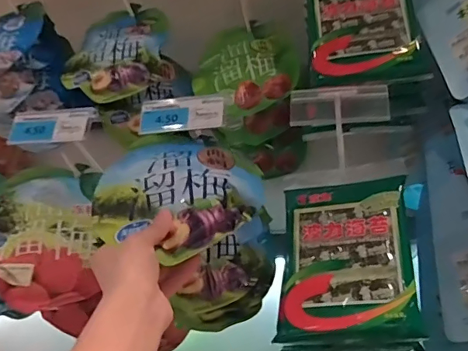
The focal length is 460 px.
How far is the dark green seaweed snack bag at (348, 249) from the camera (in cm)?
49.8
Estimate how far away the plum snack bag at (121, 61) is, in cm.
69.9
